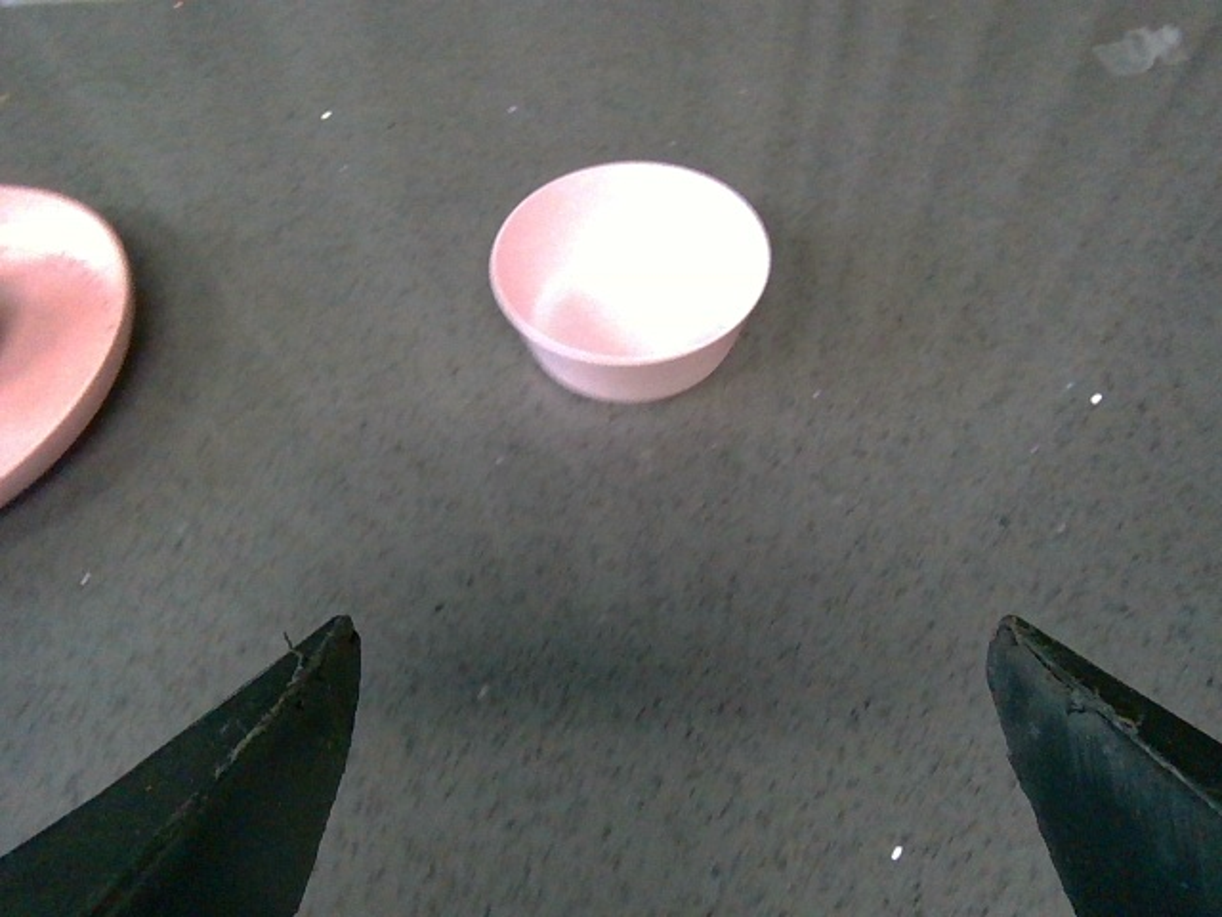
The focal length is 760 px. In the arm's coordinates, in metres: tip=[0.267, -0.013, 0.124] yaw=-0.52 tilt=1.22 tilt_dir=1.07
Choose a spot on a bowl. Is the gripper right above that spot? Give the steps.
Bowl: pixel (631, 268)
Going straight down, the gripper lands at: (665, 898)
Gap right in the picture ≈ -0.006 m
Gap up in the picture ≈ 0.273 m
Picture right, in the arm's axes = (cos(yaw), sin(yaw)) = (cos(-0.52), sin(-0.52)) = (0.868, -0.497)
Picture up, in the arm's axes = (-sin(yaw), cos(yaw)) = (0.497, 0.868)
Move = gap right · picture right + gap up · picture up = -0.006 · (0.868, -0.497) + 0.273 · (0.497, 0.868) = (0.130, 0.240) m
Goal = tip + move = (0.267, -0.013) + (0.130, 0.240) = (0.397, 0.227) m
Length of the move = √(0.130² + 0.240²) = 0.273 m
Lined up (within 0.02 m)? 0.273 ≥ 0.02, so no
